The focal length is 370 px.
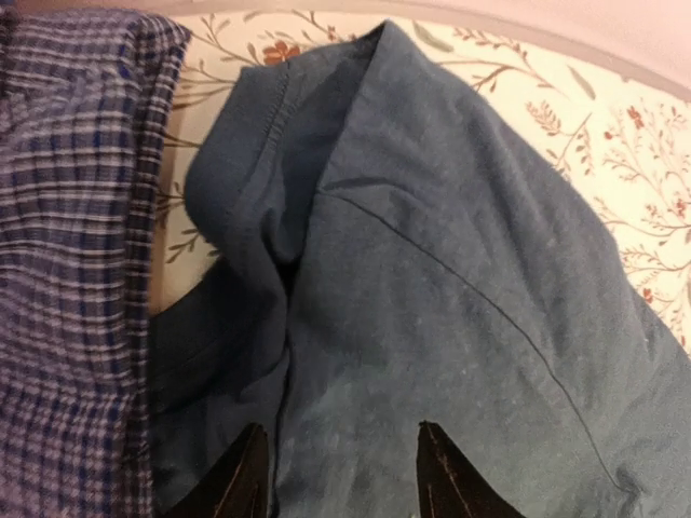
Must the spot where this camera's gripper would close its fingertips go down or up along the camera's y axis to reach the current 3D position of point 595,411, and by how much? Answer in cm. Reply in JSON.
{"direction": "down", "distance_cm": 2.8}

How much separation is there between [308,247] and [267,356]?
1.63 inches

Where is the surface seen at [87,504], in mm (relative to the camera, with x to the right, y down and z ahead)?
(-75, 74, 73)

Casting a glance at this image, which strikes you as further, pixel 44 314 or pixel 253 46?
pixel 253 46

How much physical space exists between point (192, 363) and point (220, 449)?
0.107 ft

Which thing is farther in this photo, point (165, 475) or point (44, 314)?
point (165, 475)

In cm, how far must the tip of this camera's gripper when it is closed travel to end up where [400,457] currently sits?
5.0

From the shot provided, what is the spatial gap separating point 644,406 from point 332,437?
18.6 centimetres

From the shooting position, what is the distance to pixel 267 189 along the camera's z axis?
5.16 inches

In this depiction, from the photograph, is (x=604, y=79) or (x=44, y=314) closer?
(x=44, y=314)

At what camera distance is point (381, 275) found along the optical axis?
13.5 centimetres

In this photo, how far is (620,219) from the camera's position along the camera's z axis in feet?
0.565

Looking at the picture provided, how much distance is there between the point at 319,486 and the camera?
0.390 feet

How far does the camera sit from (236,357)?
12.3 centimetres

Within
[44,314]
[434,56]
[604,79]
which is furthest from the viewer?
[604,79]

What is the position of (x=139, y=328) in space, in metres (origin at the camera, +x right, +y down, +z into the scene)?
(-0.065, 0.024, 0.105)

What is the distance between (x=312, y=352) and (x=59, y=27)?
0.153 meters

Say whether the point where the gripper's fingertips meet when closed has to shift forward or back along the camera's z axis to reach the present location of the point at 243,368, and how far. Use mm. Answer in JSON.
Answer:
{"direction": "forward", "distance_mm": 28}

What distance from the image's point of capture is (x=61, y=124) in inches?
3.04

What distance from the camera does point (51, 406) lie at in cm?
8.0

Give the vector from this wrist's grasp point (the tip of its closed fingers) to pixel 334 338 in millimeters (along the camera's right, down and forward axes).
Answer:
(-3, -21, 37)

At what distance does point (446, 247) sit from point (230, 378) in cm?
9.5

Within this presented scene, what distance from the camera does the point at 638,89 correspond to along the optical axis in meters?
0.197

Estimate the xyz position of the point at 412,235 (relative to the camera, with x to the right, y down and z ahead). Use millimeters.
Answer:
(27, -7, 139)

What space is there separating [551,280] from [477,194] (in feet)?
0.170

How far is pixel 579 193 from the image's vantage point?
0.521ft

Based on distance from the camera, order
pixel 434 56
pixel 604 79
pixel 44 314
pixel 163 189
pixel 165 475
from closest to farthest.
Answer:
pixel 44 314 → pixel 165 475 → pixel 163 189 → pixel 434 56 → pixel 604 79
